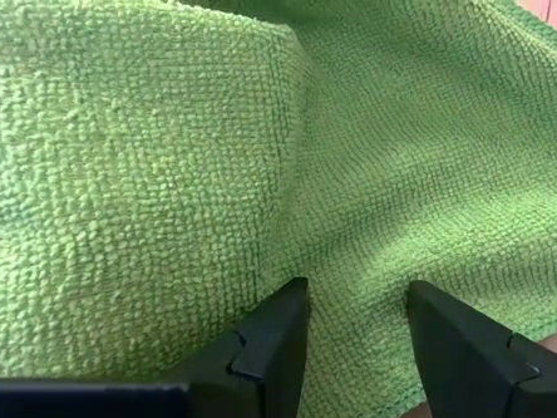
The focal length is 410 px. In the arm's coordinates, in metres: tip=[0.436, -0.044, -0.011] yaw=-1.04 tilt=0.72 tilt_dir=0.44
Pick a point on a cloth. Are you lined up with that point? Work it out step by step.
Cloth: at (355, 295)
Going straight down, the gripper lands at: (362, 304)
Gap right in the picture ≈ -0.002 m
Gap up in the picture ≈ 0.002 m
Picture right, in the arm's axes = (cos(yaw), sin(yaw)) = (cos(-1.04), sin(-1.04)) = (0.506, -0.862)
Picture up, in the arm's axes = (-sin(yaw), cos(yaw)) = (0.862, 0.506)
Move = gap right × picture right + gap up × picture up = -0.002 × (0.506, -0.862) + 0.002 × (0.862, 0.506) = (0.001, 0.003) m
Goal = tip + move = (0.436, -0.044) + (0.001, 0.003) = (0.437, -0.041) m
Length of the move = √(0.001² + 0.003²) = 0.003 m
Lined up (within 0.02 m)? 0.003 < 0.02, so yes
